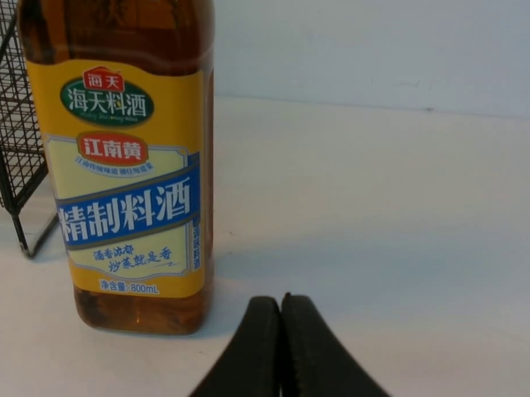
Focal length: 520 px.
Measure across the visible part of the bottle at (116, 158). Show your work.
Actual span ≈ 7.4 cm
Opposite edges: (46, 158), (212, 158)
Span in pixels = 212 − 46 = 166 px
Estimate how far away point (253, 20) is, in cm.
53.6
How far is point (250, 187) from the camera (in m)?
0.44
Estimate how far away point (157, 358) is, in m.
0.30
